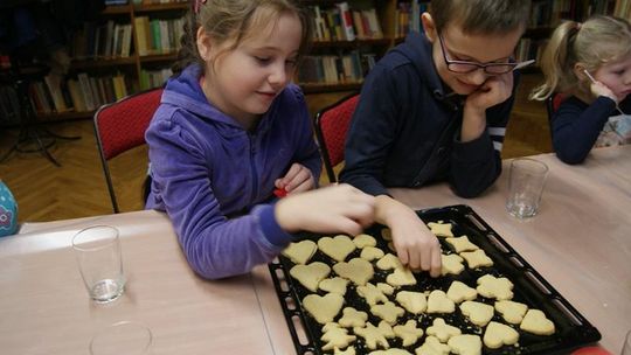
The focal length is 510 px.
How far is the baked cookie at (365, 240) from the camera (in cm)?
101.5
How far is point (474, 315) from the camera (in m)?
0.843
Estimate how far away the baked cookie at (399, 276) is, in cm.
91.9
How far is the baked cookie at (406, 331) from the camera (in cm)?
80.1
